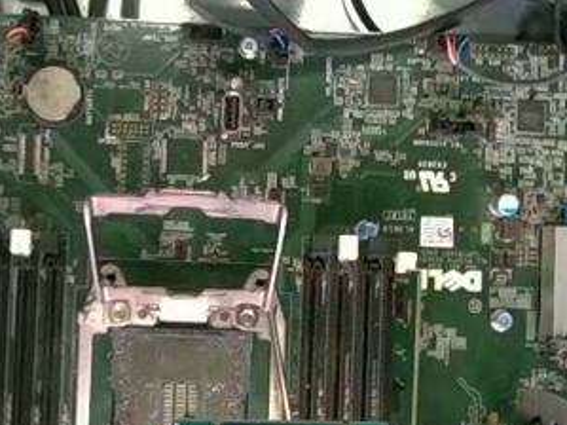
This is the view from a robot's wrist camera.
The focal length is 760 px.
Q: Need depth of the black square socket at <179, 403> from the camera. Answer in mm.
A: About 273 millimetres
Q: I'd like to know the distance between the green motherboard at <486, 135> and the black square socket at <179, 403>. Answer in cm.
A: About 15.3 centimetres
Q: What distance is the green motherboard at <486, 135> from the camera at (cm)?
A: About 29.3 centimetres
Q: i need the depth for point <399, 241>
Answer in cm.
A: About 28.8 centimetres
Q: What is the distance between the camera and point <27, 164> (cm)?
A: About 27.2 centimetres
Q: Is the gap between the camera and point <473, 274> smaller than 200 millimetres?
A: No
